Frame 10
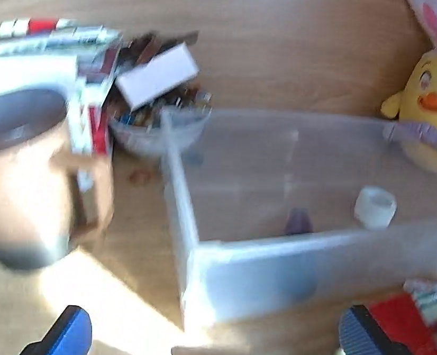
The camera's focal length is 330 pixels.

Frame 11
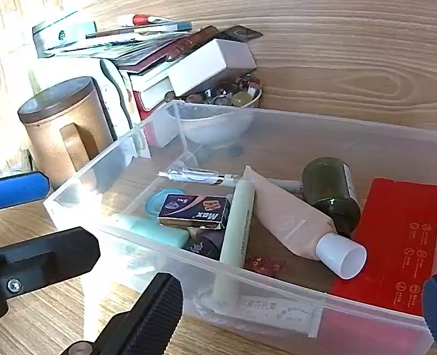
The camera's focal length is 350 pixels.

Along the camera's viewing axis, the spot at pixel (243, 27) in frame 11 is 34.0 cm out.
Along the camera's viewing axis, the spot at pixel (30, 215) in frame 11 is 37.1 cm out.
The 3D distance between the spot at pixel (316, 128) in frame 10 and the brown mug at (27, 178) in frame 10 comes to 25.2 cm.
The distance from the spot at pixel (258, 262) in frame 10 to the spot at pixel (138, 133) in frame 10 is 18.3 cm.
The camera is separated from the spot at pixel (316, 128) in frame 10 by 30.5 cm.
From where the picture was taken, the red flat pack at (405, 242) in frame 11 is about 19.1 cm away.
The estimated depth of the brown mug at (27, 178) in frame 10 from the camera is 16.6 cm.
